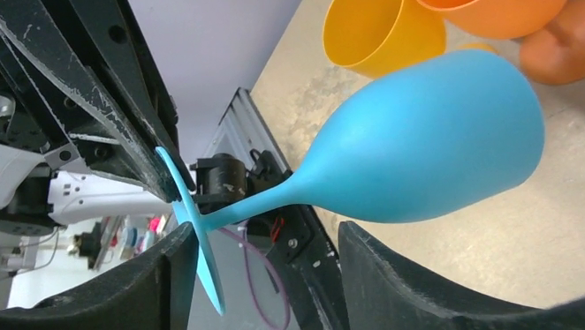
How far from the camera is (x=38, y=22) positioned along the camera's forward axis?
0.537 feet

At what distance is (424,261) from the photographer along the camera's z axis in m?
0.41

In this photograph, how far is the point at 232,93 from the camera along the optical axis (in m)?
0.79

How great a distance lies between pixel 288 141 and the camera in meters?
0.64

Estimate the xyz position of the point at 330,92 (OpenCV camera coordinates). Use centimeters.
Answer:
(5.6, -10.7, 57.9)

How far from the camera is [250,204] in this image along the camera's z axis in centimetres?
16.5

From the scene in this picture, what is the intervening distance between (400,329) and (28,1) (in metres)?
0.19

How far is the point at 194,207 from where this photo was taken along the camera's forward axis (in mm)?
141

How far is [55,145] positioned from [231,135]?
0.59 meters

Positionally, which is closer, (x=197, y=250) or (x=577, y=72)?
(x=197, y=250)

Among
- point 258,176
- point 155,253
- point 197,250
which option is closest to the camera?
point 155,253

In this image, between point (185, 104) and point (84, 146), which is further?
point (185, 104)

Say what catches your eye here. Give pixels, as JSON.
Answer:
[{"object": "blue wine glass", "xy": [429, 146]}]

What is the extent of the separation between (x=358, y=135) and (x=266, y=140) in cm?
52.5

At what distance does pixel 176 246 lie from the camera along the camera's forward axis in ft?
0.36

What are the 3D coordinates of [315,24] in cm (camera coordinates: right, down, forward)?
(3.6, -22.9, 64.3)

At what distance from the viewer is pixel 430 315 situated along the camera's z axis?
64 millimetres

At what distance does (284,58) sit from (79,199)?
1.351ft
